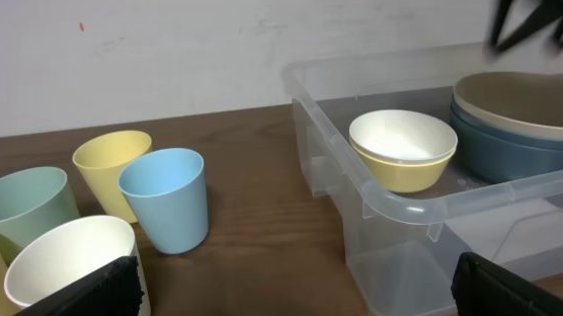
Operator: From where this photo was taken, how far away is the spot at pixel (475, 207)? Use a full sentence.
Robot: The range from the camera to the spot at pixel (475, 207) is 16.6 centimeters.
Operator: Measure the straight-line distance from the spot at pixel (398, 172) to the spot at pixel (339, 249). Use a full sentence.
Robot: The distance from the spot at pixel (398, 172) to the spot at pixel (339, 249) is 9.9 centimeters.
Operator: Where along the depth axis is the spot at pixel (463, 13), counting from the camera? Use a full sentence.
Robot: From the viewpoint of this photo, the spot at pixel (463, 13) is 57.6 centimeters away.
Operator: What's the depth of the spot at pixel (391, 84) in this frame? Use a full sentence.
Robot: From the lens, the spot at pixel (391, 84) is about 40.9 centimeters away.
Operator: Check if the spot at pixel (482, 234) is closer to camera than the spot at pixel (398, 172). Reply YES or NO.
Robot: YES
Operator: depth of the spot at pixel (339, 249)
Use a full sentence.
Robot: The depth at the spot at pixel (339, 249) is 31.8 centimeters.
